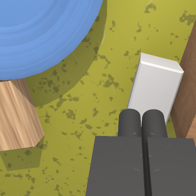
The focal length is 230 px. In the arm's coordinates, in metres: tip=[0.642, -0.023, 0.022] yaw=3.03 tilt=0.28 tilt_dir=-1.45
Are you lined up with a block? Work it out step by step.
Block: pixel (155, 85)
Going straight down, the gripper lands at: (141, 104)
Offset right in the image ≈ 0.009 m
Offset up in the image ≈ 0.016 m
Image right, in the arm's axes = (cos(yaw), sin(yaw)) = (cos(3.03), sin(3.03)) = (-0.994, 0.111)
Image up, in the arm's axes = (-sin(yaw), cos(yaw)) = (-0.111, -0.994)
Move = offset right × image right + offset up × image up = 0.009 × (-0.994, 0.111) + 0.016 × (-0.111, -0.994) = (-0.011, -0.015) m
Goal = tip + move = (0.642, -0.023) + (-0.011, -0.015) = (0.631, -0.038) m
Distance to move = √((-0.011)² + (-0.015)²) = 0.019 m
Lined up (within 0.02 m)? 0.019 < 0.02, so yes
